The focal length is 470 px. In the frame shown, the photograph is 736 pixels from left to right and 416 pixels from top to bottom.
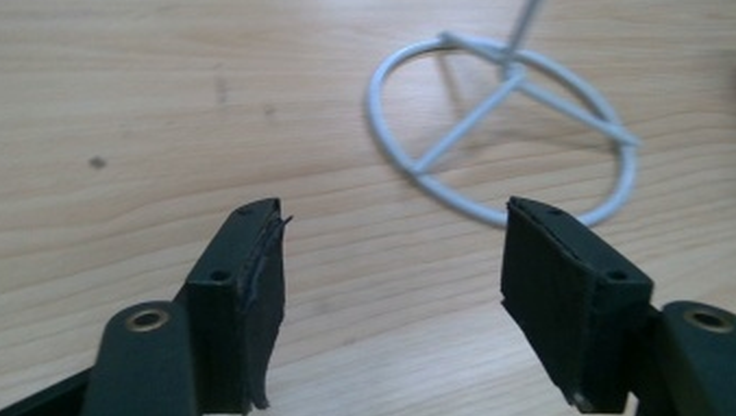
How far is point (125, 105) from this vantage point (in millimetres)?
209

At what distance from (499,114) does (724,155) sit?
0.13m

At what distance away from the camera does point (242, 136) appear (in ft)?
0.69

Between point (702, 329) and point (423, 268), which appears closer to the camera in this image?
point (702, 329)

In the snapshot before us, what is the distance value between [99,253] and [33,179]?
46mm

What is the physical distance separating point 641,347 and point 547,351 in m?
0.02

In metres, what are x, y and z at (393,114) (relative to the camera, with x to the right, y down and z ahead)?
(0.012, -0.047, 0.238)

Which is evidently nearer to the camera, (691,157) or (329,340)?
(329,340)

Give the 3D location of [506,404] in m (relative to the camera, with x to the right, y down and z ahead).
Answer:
(0.045, 0.065, 0.158)

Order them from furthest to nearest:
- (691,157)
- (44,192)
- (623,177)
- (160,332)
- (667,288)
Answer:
(691,157)
(623,177)
(667,288)
(44,192)
(160,332)

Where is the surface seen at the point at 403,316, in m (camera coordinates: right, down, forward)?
(0.013, 0.039, 0.171)

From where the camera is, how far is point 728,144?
0.27 meters

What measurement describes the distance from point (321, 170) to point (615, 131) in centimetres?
15.2

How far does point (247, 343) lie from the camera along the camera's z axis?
7.3 cm

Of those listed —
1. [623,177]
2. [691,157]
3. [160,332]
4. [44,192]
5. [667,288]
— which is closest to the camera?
[160,332]

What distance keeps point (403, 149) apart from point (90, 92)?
0.15 metres

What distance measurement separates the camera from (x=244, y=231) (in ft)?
0.28

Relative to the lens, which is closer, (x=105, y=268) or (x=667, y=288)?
(x=105, y=268)

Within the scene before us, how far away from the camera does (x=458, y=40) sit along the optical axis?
0.913 ft

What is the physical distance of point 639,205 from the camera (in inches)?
9.01

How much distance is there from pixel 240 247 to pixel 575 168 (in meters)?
0.20

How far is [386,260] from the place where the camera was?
0.18m

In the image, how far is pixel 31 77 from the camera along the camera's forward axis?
210 millimetres
